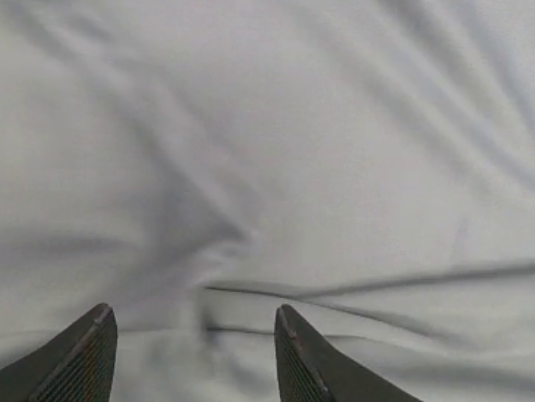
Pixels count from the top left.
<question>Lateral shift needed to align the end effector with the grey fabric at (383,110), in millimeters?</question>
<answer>right: 70</answer>
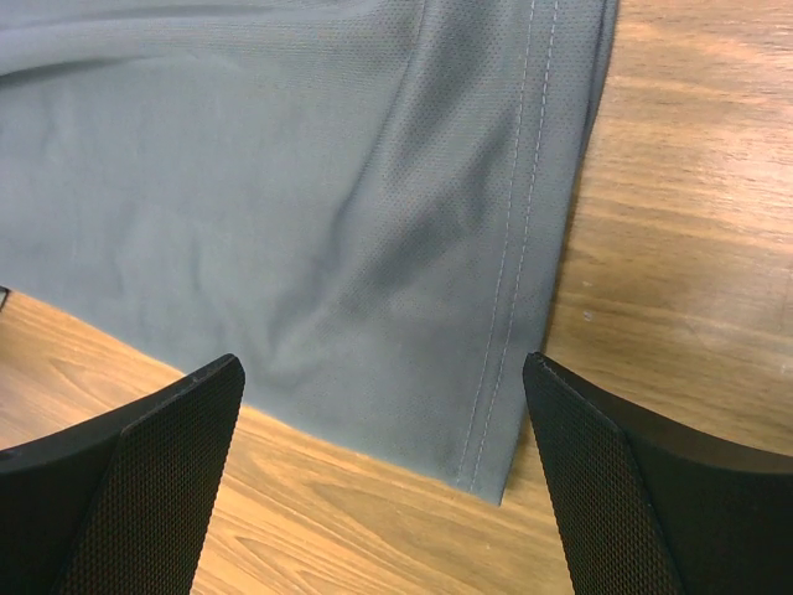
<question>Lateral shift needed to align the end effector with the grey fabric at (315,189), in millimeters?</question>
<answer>left: 27</answer>
